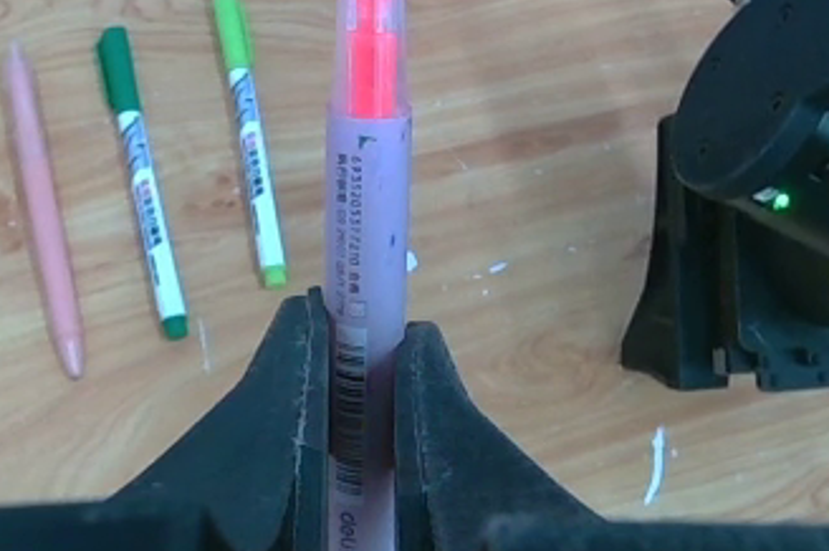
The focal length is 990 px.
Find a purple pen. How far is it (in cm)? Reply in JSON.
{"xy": [370, 112], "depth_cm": 12.1}
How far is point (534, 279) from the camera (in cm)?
43.9
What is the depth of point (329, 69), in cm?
45.8
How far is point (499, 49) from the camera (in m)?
0.484
